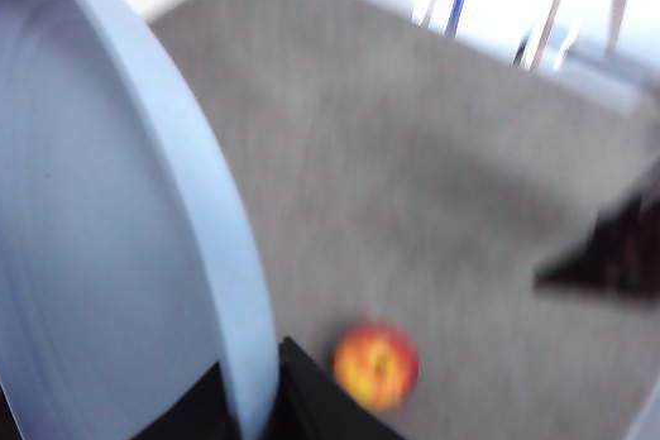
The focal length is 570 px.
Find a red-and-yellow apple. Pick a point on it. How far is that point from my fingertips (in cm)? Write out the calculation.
Where the fingertips would meet: pixel (269, 379), depth ≈ 12.3 cm
Red-and-yellow apple: pixel (374, 367), depth ≈ 52.9 cm
Forward = object depth - fingertip depth = 52.9 - 12.3 = 40.6 cm
Right of the fingertips ≈ 10.0 cm
Down from the fingertips ≈ 8.7 cm
Straight-line distance = √(forward² + right² + down²) = √(40.6² + 10.0² + 8.7²) = 42.7 cm
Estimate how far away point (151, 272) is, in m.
0.17
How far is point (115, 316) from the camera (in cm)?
19.7
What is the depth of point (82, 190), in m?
0.19
